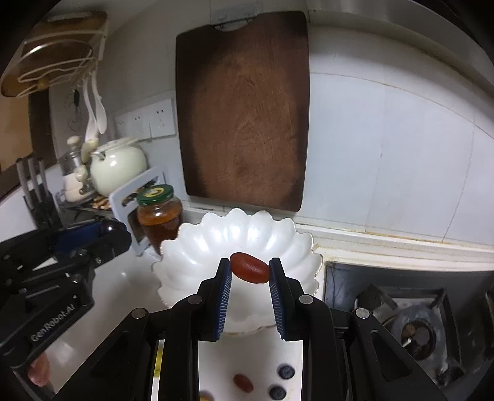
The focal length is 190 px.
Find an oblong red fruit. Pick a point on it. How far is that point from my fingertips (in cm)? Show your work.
Where the fingertips would meet: at (251, 264), depth ≈ 12.9 cm
Oblong red fruit: at (249, 267), depth ≈ 11.6 cm
Ahead = object depth - fingertip depth = 11.6 - 12.9 = -1.3 cm
Right of the fingertips ≈ -0.1 cm
Down from the fingertips ≈ -0.2 cm
Distance = sqrt(ahead^2 + right^2 + down^2) = sqrt((-1.3)^2 + (-0.1)^2 + (-0.2)^2) = 1.3 cm
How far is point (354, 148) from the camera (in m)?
0.294
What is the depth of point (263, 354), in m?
0.214
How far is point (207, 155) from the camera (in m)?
0.370
